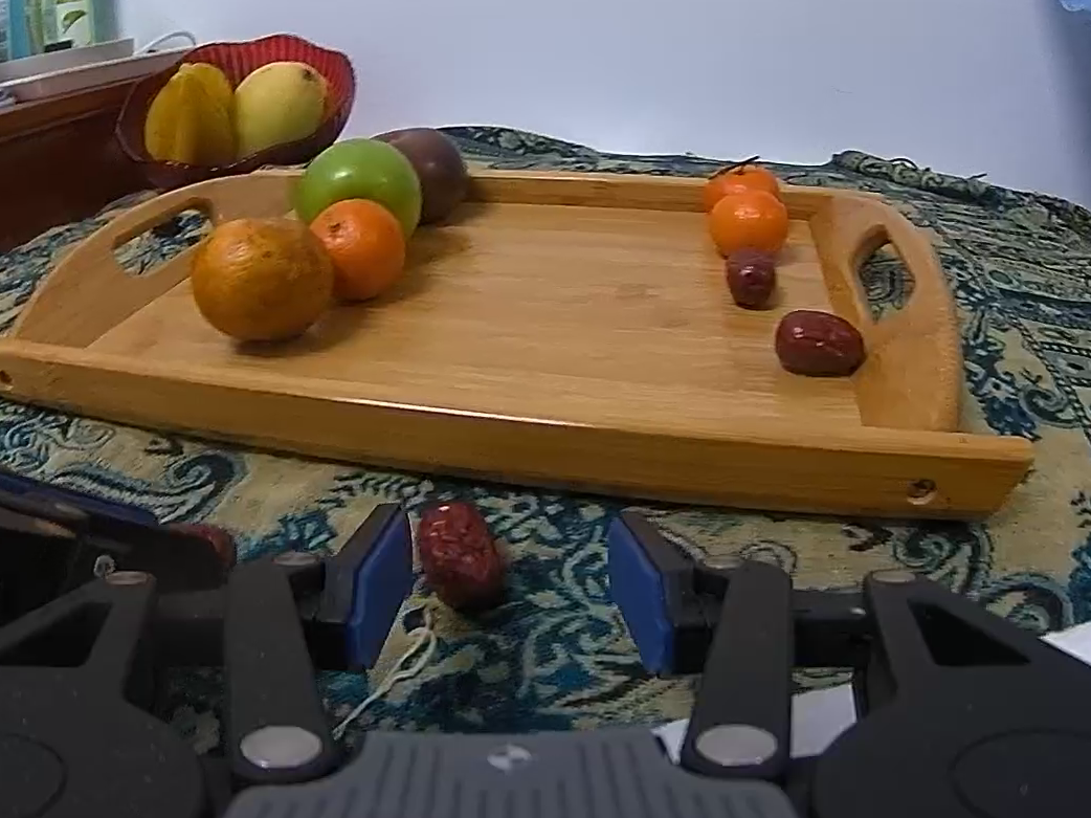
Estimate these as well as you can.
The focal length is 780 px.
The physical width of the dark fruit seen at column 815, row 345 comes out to 2.1 cm.
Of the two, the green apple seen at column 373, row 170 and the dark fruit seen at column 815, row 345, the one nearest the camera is the dark fruit.
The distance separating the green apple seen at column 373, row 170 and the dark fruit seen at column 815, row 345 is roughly 20.0 cm.
